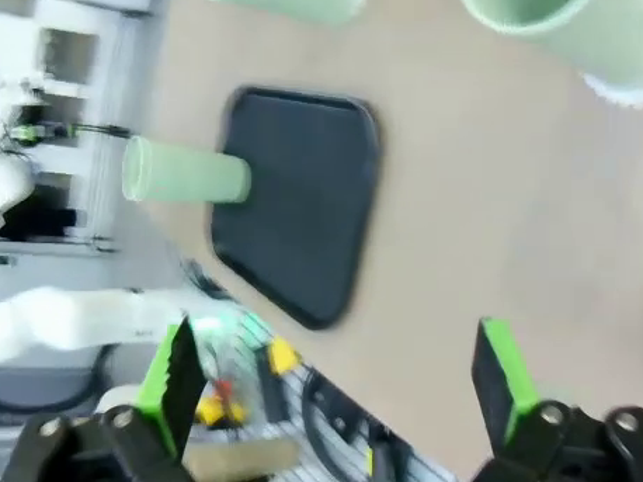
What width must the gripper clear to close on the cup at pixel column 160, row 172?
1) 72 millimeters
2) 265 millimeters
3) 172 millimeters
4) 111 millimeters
1) 72 millimeters
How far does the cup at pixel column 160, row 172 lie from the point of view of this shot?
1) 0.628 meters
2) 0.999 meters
1) 0.628 meters
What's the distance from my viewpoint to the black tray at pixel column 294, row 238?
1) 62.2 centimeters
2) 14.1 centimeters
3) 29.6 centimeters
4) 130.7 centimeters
1) 62.2 centimeters
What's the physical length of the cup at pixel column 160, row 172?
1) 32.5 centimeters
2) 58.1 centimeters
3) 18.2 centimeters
3) 18.2 centimeters
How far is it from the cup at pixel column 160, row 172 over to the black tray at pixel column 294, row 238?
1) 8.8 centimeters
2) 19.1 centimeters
2) 19.1 centimeters
